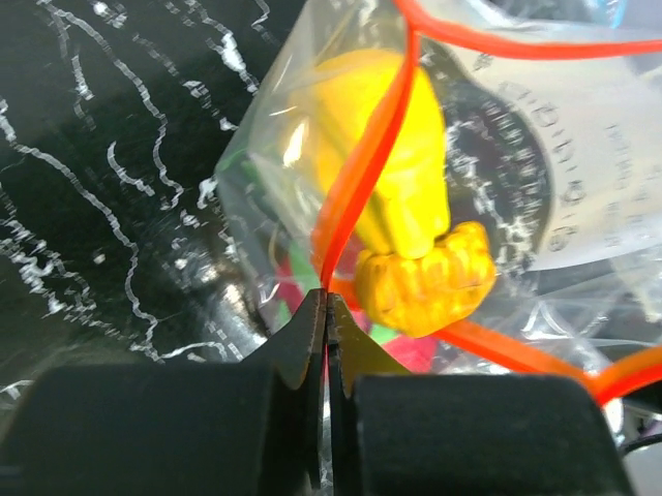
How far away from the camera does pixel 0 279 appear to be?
0.23m

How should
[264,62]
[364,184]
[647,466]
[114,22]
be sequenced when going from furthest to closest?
[647,466] > [264,62] > [114,22] > [364,184]

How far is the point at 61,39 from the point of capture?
0.25 m

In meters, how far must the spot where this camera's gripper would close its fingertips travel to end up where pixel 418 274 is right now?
0.04

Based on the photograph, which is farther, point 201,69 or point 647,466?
point 647,466

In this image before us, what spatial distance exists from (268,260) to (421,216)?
0.17 m

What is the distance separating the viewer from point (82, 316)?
0.25 meters

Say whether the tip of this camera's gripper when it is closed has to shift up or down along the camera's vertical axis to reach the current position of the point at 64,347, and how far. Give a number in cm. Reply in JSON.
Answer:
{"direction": "down", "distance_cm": 3.9}

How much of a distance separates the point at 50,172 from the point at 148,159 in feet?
0.19

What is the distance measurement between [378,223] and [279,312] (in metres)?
0.16

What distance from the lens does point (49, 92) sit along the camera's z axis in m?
0.25

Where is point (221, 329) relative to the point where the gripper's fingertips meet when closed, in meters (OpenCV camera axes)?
(-0.075, 0.034, 0.130)

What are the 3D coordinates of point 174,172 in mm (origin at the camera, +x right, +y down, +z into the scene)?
(-107, -54, 271)

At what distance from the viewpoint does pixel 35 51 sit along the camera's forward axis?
0.24 meters

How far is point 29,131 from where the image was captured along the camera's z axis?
241 mm

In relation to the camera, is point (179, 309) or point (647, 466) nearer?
point (179, 309)

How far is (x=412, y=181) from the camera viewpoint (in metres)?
0.14

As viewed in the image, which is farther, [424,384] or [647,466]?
[647,466]

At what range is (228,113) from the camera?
28.7 cm

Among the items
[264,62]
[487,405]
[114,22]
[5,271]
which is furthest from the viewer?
[264,62]

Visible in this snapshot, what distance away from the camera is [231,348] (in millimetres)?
281

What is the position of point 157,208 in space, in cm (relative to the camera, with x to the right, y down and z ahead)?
(-11.6, -2.9, 26.6)

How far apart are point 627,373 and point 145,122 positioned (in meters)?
0.29

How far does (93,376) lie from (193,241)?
0.25 metres

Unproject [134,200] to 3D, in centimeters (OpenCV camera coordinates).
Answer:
(-12.9, -3.3, 26.1)

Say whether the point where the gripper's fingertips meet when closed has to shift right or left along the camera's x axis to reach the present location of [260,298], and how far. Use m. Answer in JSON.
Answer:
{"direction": "left", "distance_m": 0.050}

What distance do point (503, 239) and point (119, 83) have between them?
13.31 inches
